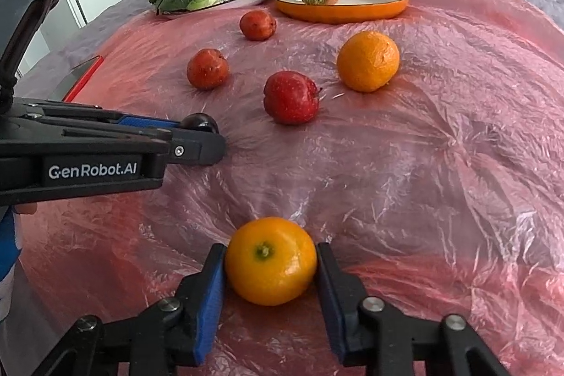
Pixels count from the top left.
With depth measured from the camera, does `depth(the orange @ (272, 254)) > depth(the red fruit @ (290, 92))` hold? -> no
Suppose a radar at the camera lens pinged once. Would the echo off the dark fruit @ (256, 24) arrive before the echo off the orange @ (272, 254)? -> no
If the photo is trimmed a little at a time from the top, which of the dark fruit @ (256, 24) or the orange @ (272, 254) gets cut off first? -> the dark fruit
